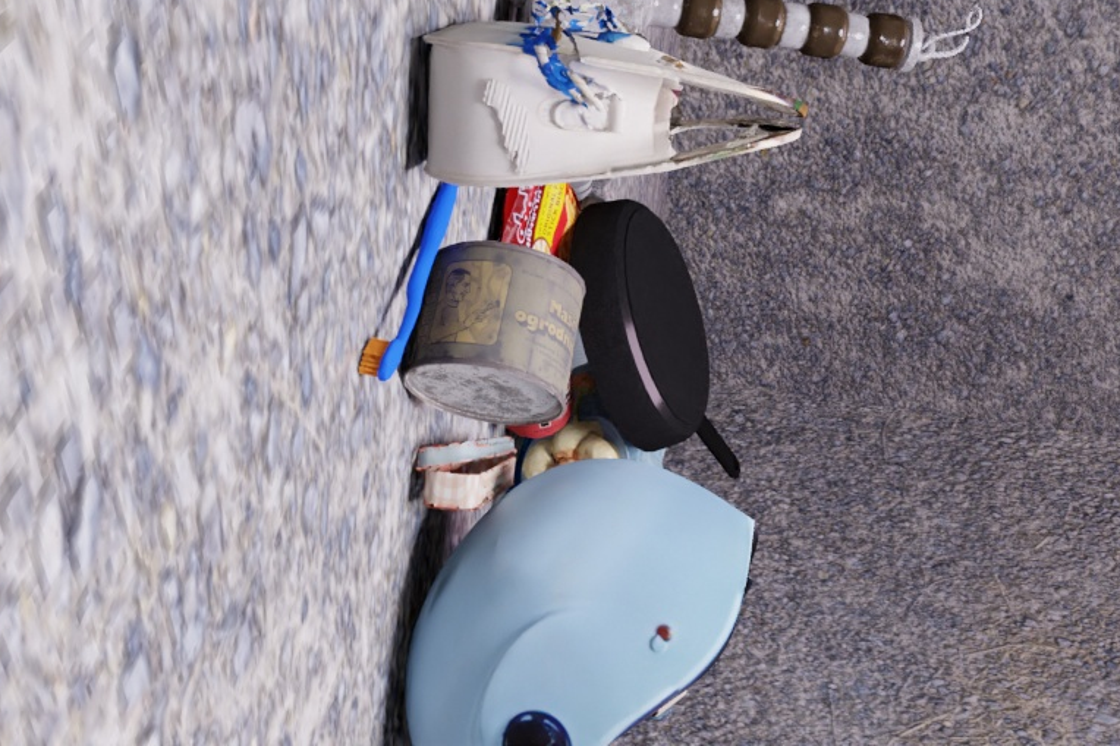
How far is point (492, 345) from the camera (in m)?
0.71
